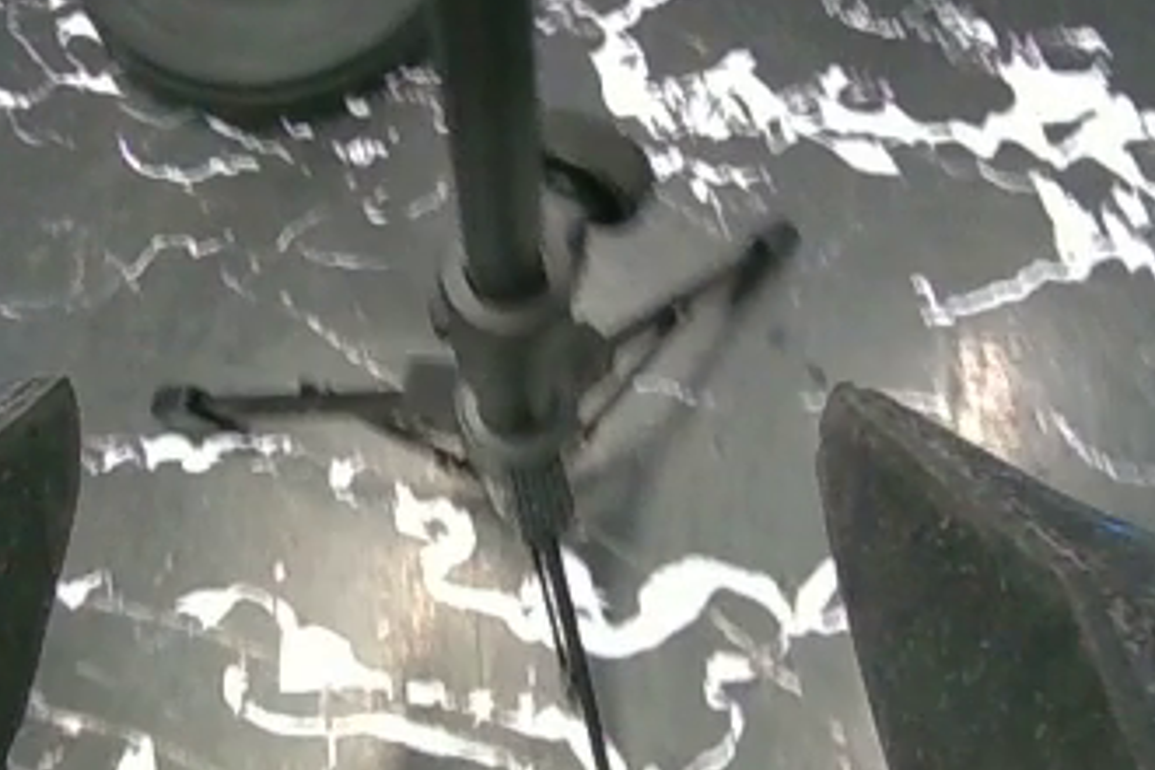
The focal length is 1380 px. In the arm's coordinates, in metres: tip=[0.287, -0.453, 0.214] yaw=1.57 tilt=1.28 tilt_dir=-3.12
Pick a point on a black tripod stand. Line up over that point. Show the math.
Black tripod stand: at (526, 386)
Going straight down, the gripper lands at: (506, 646)
Error right in the picture ≈ 0.008 m
Error up in the picture ≈ 0.019 m
Picture right, in the arm's axes = (cos(yaw), sin(yaw)) = (cos(1.57), sin(1.57)) = (0.001, 1.000)
Picture up, in the arm's axes = (-sin(yaw), cos(yaw)) = (-1.000, 0.001)
Move = error right × picture right + error up × picture up = 0.008 × (0.001, 1.000) + 0.019 × (-1.000, 0.001) = (-0.019, 0.008) m
Target = tip + move = (0.287, -0.453) + (-0.019, 0.008) = (0.268, -0.445) m
Length of the move = √((-0.019)² + 0.008²) = 0.021 m
Lined up before the move (within 0.02 m)? 0.021 ≥ 0.02, so no
